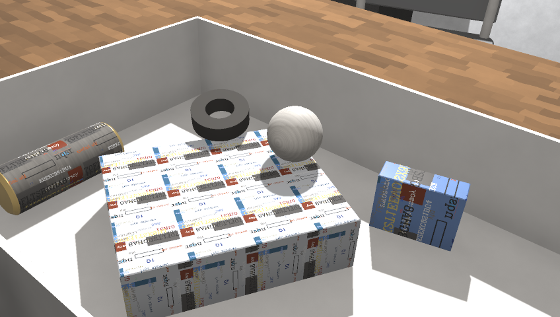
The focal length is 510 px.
Operator: What's the range from the camera to the box near column 419, row 205?
Robot: 0.499 metres
Operator: Tell me how far into the scene the can near column 55, row 167 sits, measured from the camera.
Robot: 0.529 metres
Operator: Give me the depth of the surface at column 75, row 197.
Robot: 0.557 metres
Operator: how far is it the surface at column 405, row 156 to the box near column 419, row 205
Robot: 0.098 metres
Operator: Determine the distance from the can near column 55, row 167 to the surface at column 75, row 197.
Robot: 0.044 metres
Operator: How far from the surface at column 398, row 39 is the surface at column 53, row 242?
Robot: 0.749 metres
Operator: Depth estimate for the surface at column 375, row 80, please.
Robot: 0.566 metres
Operator: Find the distance between the surface at column 40, row 80 and the camera.
Robot: 0.556 metres
